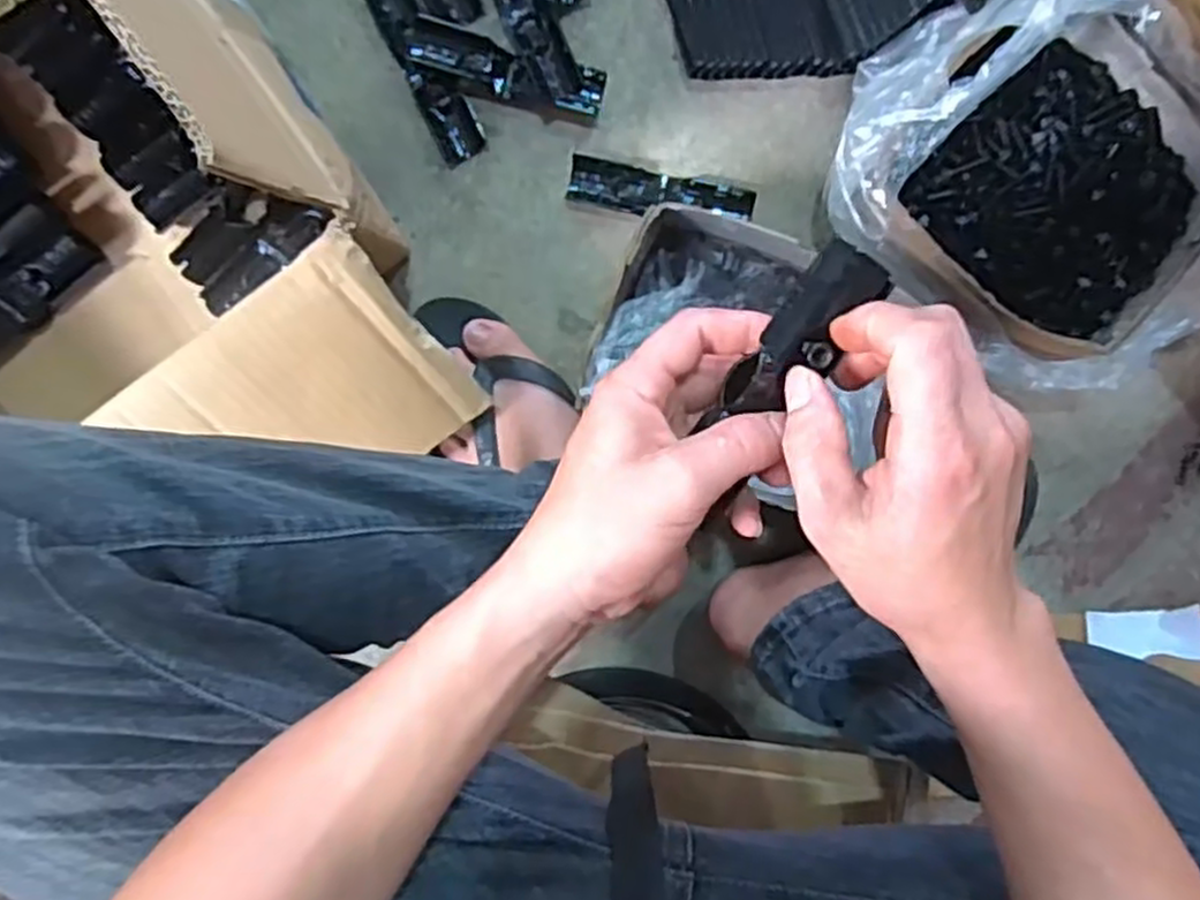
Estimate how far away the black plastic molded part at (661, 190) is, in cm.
59.3
